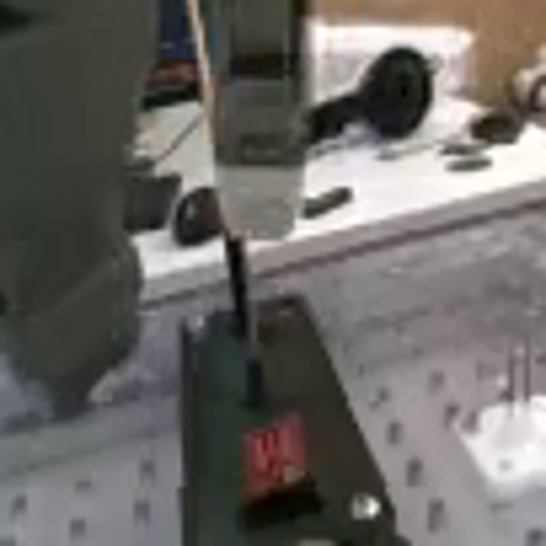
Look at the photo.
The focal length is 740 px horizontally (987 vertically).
the spot at pixel (254, 398) camera depth (inches) = 13
the spot at pixel (430, 136) vs the spot at pixel (318, 446) depth delta (inches) = 30
the spot at pixel (281, 457) distance from viewpoint (inches) = 10
greater camera distance (the spot at pixel (168, 393), the spot at pixel (136, 495)) = spot at pixel (168, 393)
depth at the spot at pixel (404, 297) (inches) = 16
Distance (the spot at pixel (254, 398), the spot at pixel (281, 457)) (inches) = 3
